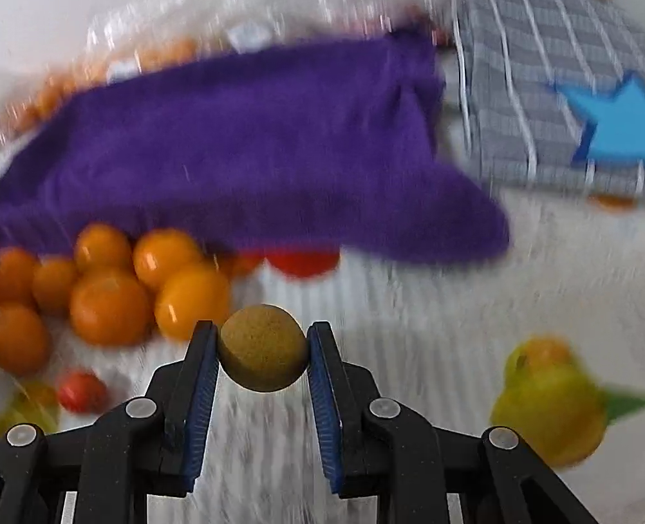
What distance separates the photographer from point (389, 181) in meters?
0.176

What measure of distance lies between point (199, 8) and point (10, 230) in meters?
0.327

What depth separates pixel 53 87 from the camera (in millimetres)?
387

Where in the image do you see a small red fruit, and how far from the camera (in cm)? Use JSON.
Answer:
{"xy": [82, 389], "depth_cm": 14.5}

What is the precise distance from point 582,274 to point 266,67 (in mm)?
296

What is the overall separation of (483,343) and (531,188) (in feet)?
0.349

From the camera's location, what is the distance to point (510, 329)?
162mm

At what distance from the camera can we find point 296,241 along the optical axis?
0.658ft

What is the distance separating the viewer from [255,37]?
1.146 ft

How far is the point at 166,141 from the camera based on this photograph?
0.287 meters

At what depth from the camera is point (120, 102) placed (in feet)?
1.097

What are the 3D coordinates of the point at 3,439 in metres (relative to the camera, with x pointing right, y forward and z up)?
(-0.061, 0.054, -0.038)

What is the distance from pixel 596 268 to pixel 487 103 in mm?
134

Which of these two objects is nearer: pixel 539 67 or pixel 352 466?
pixel 352 466

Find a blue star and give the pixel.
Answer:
(596, 115)

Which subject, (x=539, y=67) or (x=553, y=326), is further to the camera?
(x=539, y=67)

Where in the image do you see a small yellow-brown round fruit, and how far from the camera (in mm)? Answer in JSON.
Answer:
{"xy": [263, 356], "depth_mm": 101}

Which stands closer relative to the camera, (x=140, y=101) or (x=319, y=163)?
(x=319, y=163)

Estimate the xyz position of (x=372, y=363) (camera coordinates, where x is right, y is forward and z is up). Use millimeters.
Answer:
(21, 162, -42)

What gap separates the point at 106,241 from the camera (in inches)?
7.45
